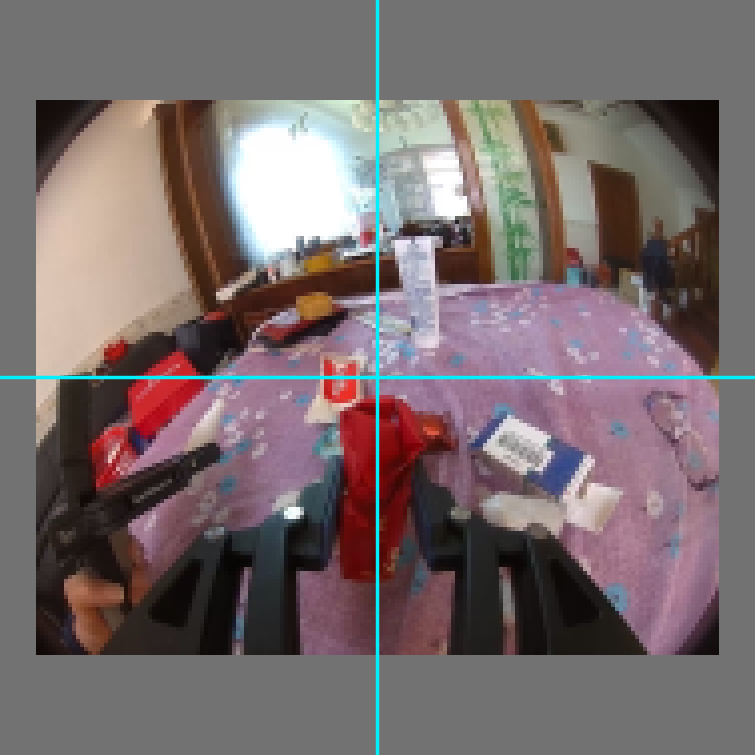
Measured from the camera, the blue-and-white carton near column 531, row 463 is 14.1 cm away.
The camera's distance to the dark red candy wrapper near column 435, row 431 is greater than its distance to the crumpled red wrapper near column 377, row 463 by 10.7 cm.
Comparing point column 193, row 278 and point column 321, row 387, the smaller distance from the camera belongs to point column 321, row 387.
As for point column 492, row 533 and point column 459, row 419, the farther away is point column 459, row 419.
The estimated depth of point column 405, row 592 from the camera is 12.8 cm.
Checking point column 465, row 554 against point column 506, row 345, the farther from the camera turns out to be point column 506, row 345.
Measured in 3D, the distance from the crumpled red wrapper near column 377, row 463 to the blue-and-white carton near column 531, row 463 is 10.7 cm.
